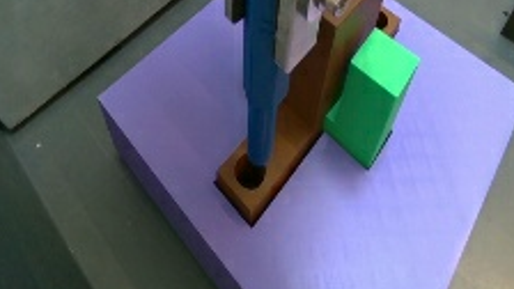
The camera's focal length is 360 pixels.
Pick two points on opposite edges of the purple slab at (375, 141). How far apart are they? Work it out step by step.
Actual size ≈ 24.2 cm
Opposite edges: (207, 267), (483, 62)
Size in pixels = sqrt((483 - 207)^2 + (267 - 62)^2) = 344 px
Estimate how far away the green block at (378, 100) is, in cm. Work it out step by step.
Actual size ≈ 3.1 cm
Opposite edges: (345, 86), (397, 109)
Size in pixels = sqrt((397 - 345)^2 + (109 - 86)^2) = 57 px
Depth = focal length * actual size / size in pixels = 360 * 3.1 / 57 = 19.6 cm
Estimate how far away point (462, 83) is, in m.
0.273
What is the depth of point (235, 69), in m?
0.276
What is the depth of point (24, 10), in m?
0.308
